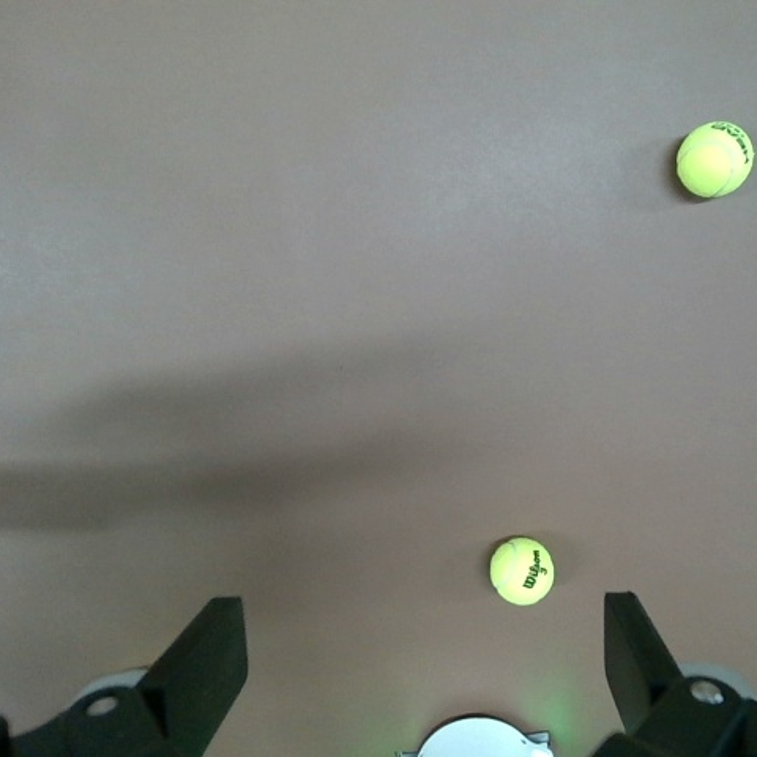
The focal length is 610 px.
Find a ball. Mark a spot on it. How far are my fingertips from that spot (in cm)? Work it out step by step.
Where the fingertips would meet: at (425, 603), depth ≈ 16.4 cm
Ball: at (716, 153), depth ≈ 55.3 cm
Ahead = object depth − fingertip depth = 55.3 − 16.4 = 38.9 cm
Right of the fingertips ≈ 24.0 cm
Down from the fingertips ≈ -26.7 cm
Straight-line distance = √(ahead² + right² + down²) = √(38.9² + 24.0² + (-26.7)²) = 52.9 cm
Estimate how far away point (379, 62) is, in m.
0.569
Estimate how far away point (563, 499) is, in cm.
67.3
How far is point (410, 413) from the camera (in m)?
0.646
